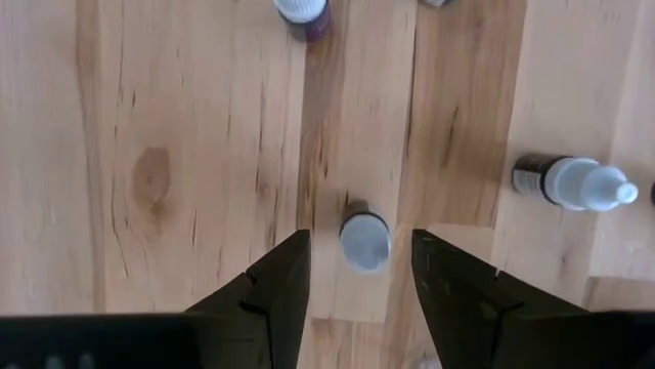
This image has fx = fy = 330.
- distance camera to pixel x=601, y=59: 13.8 cm
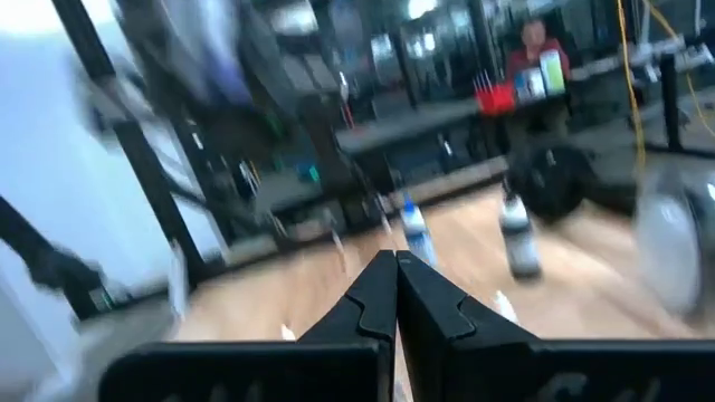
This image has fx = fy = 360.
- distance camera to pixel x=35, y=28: 242.2 cm
